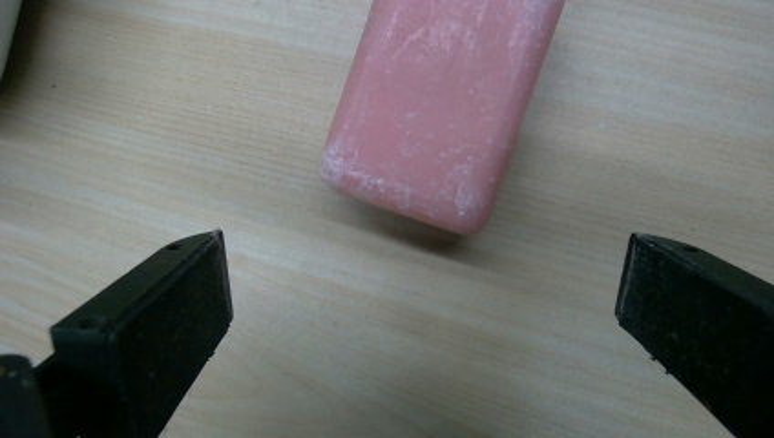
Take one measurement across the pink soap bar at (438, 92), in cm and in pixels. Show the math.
Actual size ≈ 5.0 cm
Endpoints: (353, 62), (521, 122)
Size in the image = √((521 - 353)² + (122 - 62)²) = 178 px
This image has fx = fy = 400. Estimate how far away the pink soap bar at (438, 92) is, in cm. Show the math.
Depth = focal length × actual size / size in the image = 400 × 5.0 / 178 = 11.2 cm
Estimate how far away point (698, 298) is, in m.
0.069
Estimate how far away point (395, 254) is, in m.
0.143
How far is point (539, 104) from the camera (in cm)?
13.3
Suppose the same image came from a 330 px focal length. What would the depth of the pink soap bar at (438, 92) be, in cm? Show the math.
Depth = focal length × actual size / size in the image = 330 × 5.0 / 178 = 9.3 cm
